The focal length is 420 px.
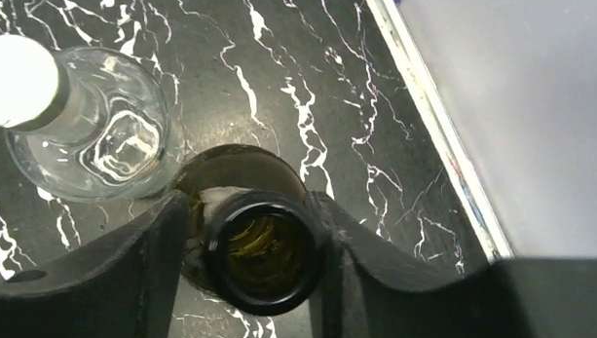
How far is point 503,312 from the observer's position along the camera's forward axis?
0.04 metres

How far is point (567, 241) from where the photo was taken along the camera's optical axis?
0.39 m

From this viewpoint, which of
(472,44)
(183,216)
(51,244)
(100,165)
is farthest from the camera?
(472,44)

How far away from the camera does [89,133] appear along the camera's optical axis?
0.631 ft

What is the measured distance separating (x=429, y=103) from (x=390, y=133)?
0.171ft

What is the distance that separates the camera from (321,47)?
405 mm

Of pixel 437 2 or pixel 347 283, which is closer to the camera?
pixel 347 283

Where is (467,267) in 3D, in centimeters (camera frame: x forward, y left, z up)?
(42.6, -16.3, -9.5)

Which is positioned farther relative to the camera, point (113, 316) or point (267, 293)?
point (267, 293)

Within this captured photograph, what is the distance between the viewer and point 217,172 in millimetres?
180

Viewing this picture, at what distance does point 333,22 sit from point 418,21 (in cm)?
9.6

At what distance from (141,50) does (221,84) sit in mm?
78

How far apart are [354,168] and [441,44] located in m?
0.15

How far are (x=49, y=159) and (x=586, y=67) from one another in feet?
1.11

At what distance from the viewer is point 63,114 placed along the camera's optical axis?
155 mm

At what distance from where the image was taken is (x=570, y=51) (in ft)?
0.98

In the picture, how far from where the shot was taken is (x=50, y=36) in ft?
1.16

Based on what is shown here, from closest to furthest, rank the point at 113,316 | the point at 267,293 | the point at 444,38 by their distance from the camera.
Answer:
the point at 113,316 → the point at 267,293 → the point at 444,38

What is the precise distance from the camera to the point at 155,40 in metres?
0.37

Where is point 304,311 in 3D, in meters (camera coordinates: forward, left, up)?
(0.390, -0.005, -0.129)

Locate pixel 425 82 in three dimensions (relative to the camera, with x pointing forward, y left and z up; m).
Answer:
(0.425, -0.125, 0.086)

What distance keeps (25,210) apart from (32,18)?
17.0cm

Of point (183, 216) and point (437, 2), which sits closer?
point (183, 216)
